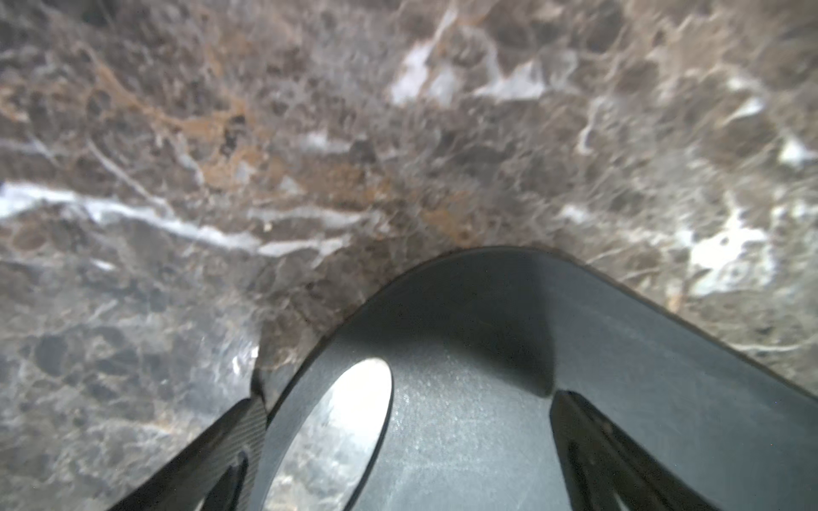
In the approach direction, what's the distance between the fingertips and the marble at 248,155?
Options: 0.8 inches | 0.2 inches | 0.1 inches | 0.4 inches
0.8 inches
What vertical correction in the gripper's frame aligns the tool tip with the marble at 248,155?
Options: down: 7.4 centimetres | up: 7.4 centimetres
up: 7.4 centimetres
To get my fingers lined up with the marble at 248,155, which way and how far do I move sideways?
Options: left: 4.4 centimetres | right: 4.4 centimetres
left: 4.4 centimetres
